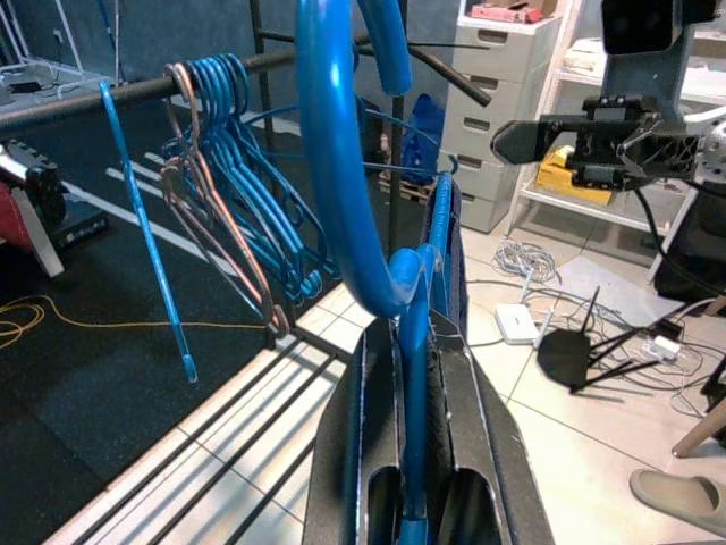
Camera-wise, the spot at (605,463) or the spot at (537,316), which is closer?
The spot at (605,463) sits closer.

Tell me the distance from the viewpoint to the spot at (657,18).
About 0.242m.

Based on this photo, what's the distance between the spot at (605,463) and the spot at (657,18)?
It's about 1.066m.

